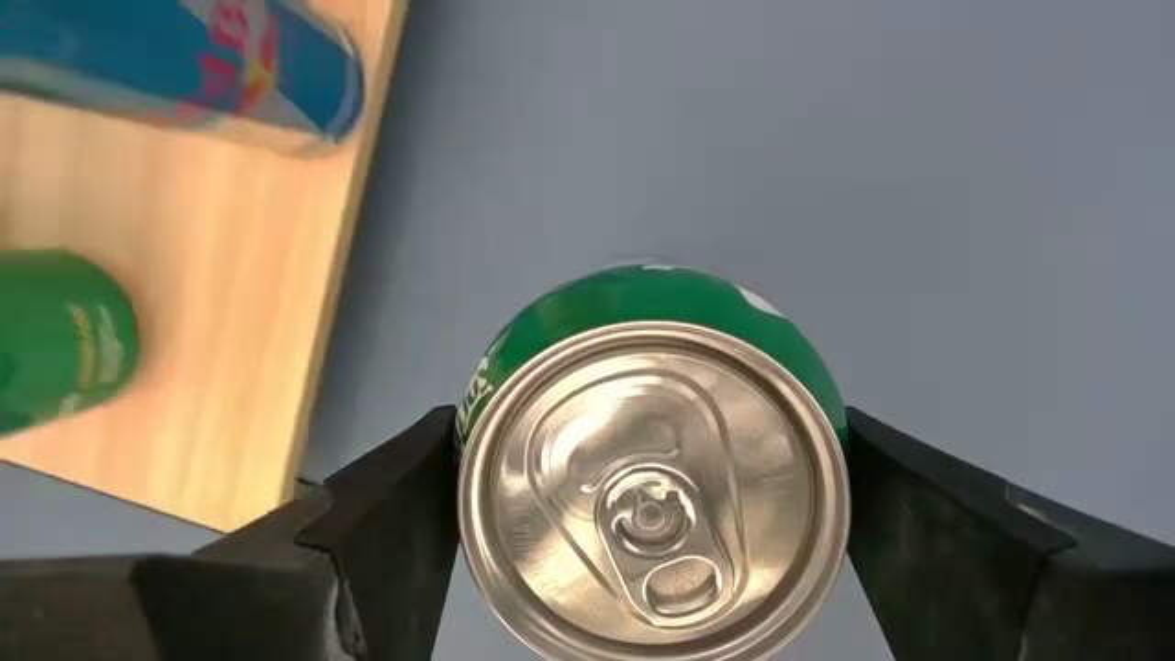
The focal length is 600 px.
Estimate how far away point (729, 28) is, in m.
0.239
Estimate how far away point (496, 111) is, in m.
0.249
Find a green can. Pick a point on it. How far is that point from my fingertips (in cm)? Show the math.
Where the fingertips would meet: at (648, 441), depth ~ 11.0 cm
Green can: at (54, 340), depth ~ 19.1 cm
Ahead = object depth - fingertip depth = 19.1 - 11.0 = 8.1 cm
Right of the fingertips ~ -18.5 cm
Down from the fingertips ~ -1.8 cm
Total distance = sqrt(ahead**2 + right**2 + down**2) = sqrt(8.1**2 + (-18.5)**2 + (-1.8)**2) = 20.3 cm
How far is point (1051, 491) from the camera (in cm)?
26.2
